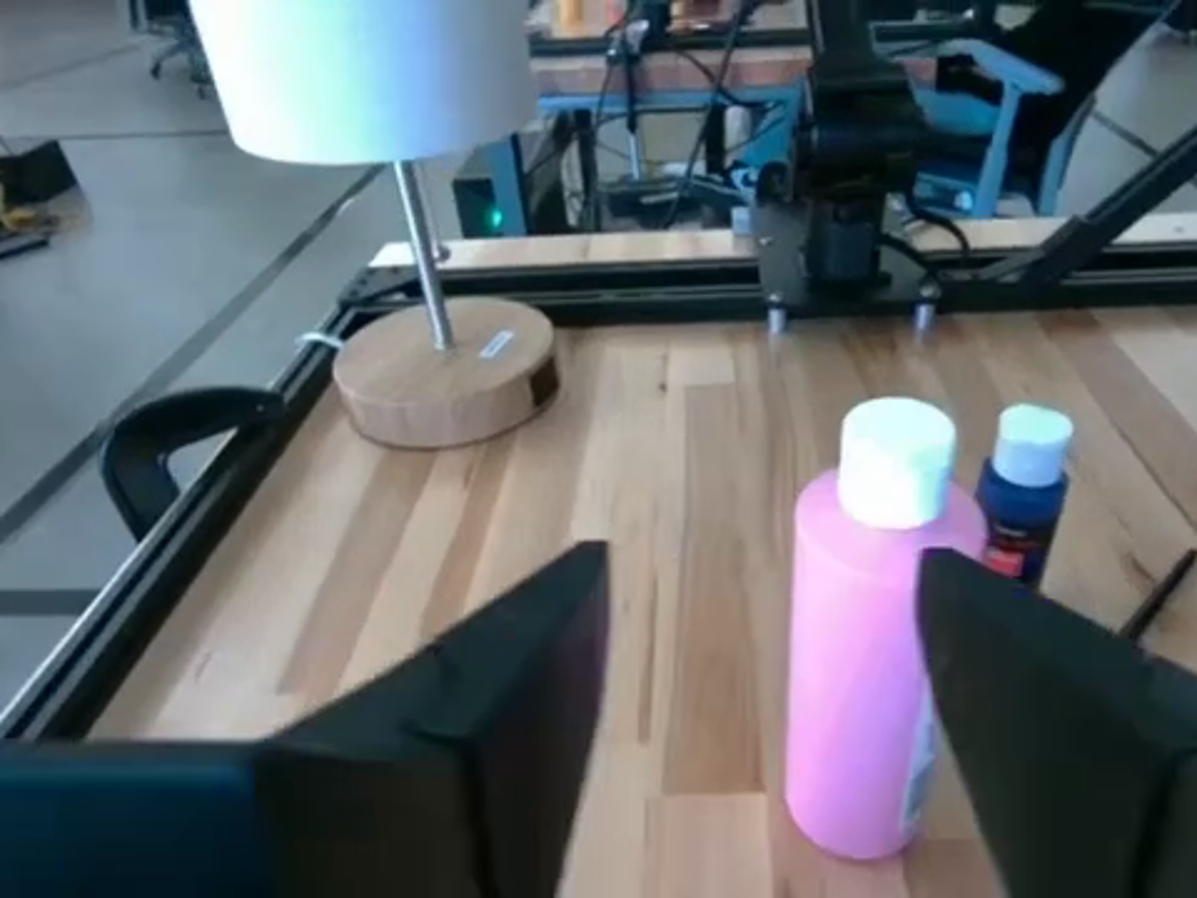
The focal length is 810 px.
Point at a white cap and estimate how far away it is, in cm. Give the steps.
Location: (901, 435)
Edge pixels: (897, 397), (897, 527)
Span in the image = 527 - 397 = 130 px
True span ≈ 3.2 cm
Depth = focal length × true span / span in the image = 810 × 3.2 / 130 = 19.9 cm
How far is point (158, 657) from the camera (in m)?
0.357
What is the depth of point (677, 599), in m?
0.374
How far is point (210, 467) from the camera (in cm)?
44.5
